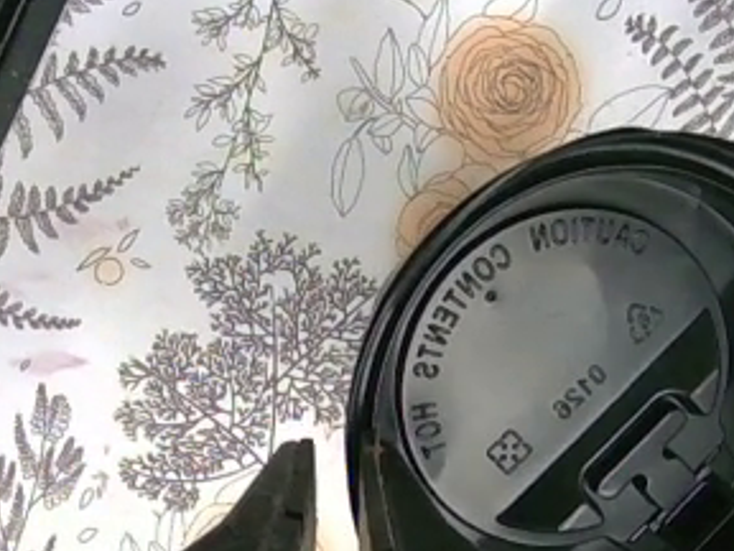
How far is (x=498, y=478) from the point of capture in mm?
163

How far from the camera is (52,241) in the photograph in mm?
262

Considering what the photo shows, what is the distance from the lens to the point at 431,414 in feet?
0.520

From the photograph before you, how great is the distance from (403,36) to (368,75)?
14 millimetres

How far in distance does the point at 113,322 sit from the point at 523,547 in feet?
0.461

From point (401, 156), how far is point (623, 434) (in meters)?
0.125

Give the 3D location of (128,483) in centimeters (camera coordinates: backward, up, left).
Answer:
(-26.8, -5.6, 6.5)

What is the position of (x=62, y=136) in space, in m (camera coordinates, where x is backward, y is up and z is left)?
(-0.261, 0.036, 0.079)

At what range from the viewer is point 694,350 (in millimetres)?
166

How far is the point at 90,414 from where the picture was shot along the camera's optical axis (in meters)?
0.266

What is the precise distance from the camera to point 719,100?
28.0cm

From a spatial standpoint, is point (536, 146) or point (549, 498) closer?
point (549, 498)

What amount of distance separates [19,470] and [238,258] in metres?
0.082

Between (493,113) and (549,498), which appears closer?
(549,498)

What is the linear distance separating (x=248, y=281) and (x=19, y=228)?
0.061m

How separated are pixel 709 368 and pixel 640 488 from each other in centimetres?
2.3

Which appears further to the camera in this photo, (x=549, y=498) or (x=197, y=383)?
(x=197, y=383)

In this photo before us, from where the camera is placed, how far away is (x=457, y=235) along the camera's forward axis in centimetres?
15.2

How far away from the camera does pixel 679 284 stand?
164 mm

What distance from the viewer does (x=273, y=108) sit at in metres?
0.266

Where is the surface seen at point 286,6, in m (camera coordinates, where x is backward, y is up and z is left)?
(-0.265, 0.070, 0.021)
